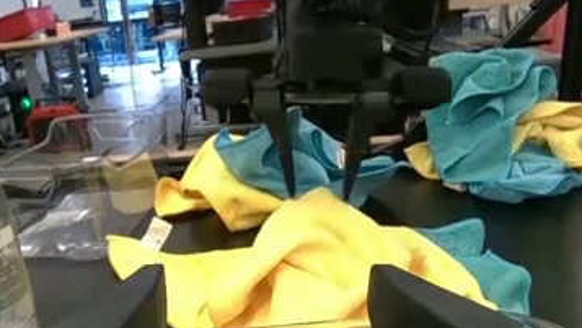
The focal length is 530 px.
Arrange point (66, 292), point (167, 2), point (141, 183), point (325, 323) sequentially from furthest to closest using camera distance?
point (167, 2), point (141, 183), point (66, 292), point (325, 323)

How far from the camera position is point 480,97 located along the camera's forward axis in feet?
2.21

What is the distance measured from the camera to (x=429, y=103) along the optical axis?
0.41 metres

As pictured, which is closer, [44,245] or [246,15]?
[44,245]

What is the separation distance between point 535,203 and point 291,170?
1.014ft

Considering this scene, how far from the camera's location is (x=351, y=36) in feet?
1.18

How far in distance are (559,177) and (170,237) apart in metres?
0.42

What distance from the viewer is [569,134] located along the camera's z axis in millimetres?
643

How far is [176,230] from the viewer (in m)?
0.58

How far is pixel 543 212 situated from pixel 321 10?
1.139 feet

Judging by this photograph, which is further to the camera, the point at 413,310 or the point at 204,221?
the point at 204,221

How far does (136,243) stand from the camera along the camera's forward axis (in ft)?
1.69

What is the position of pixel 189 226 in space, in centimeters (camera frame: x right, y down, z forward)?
(-11.6, 7.1, 59.0)

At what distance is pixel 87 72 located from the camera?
4980mm

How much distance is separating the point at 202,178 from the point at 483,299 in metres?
0.32

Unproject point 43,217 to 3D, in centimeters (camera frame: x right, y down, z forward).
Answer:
(-29.9, 6.4, 60.2)

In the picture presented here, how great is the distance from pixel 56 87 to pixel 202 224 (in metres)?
4.78

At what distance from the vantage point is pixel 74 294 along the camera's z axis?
1.504ft

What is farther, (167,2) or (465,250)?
(167,2)

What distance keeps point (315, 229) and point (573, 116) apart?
1.339ft

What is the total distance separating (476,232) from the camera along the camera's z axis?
50.6 cm

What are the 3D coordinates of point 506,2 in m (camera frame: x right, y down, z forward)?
(0.764, -0.576, 2.062)

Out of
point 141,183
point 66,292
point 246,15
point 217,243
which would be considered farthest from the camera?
point 246,15
